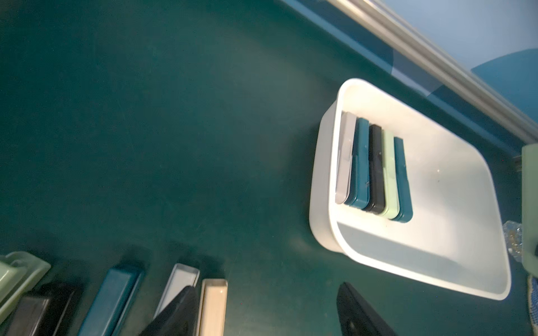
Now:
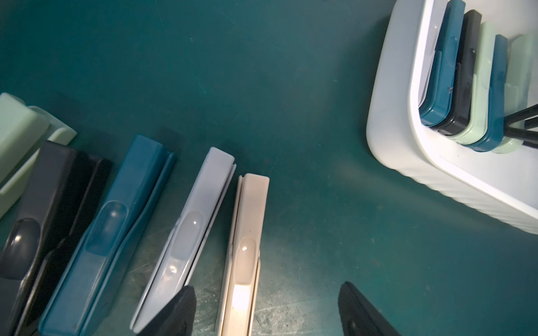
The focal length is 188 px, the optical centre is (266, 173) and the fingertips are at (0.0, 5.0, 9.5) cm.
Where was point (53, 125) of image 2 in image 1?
[30, 268]
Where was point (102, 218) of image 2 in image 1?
out of view
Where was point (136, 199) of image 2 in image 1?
[105, 333]
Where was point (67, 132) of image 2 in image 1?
[42, 270]
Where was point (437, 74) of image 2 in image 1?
[356, 173]
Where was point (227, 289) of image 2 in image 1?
out of view
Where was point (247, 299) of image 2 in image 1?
out of view
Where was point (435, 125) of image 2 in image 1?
[363, 208]
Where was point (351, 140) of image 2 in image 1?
[299, 225]
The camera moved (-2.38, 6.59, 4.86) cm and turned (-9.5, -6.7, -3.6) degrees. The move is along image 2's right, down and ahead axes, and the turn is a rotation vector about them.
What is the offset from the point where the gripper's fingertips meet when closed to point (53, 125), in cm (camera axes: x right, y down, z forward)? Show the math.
Same point in image 1: (30, 268)
Lens distortion: small, but non-square pixels can throw off triangulation
Estimated depth ≈ 13.7 cm
Right of the camera = (x − centre x) × depth / focal length = (53 − 266) × 13.7 / 188 = -15.5 cm
Down from the camera = (y − centre y) × depth / focal length = (125 − 173) × 13.7 / 188 = -3.5 cm
Offset = (right, down, depth) − fingertips = (-15.5, -3.5, 13.7) − (0.0, 5.0, 9.5) = (-15.5, -8.5, 4.2) cm
Between the fingers? no
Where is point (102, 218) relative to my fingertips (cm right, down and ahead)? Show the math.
Same point in image 1: out of view, so can't triangulate
Estimated depth ≈ 12.7 cm
Right of the camera ≈ -11.1 cm
Down from the camera ≈ 2.8 cm
Offset = (right, down, depth) − fingertips = (-11.1, 2.8, 12.7) − (0.0, 5.0, 9.5) = (-11.1, -2.2, 3.2) cm
Between the fingers? no
